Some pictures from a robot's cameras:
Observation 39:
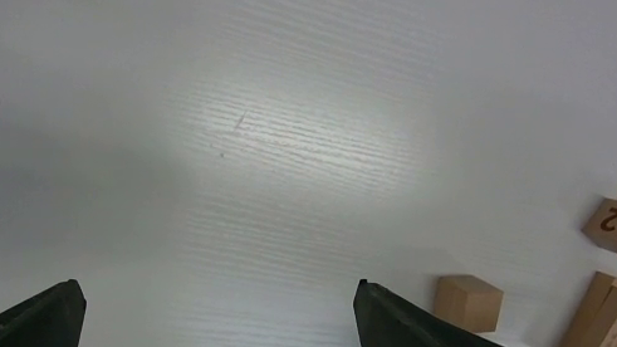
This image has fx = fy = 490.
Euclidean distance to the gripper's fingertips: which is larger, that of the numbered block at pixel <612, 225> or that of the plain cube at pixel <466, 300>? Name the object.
the numbered block
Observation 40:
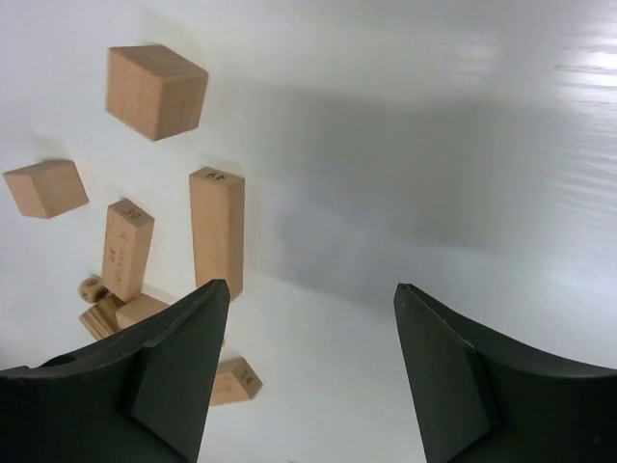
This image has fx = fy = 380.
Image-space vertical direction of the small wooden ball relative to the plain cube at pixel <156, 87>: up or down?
down
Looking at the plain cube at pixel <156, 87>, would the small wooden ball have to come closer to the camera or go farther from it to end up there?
closer
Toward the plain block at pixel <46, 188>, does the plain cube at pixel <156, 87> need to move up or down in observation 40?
down
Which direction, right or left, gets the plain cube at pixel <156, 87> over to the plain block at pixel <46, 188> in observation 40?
left
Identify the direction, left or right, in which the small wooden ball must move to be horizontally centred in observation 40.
right
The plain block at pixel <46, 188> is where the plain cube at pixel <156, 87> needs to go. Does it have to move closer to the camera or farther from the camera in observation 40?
farther
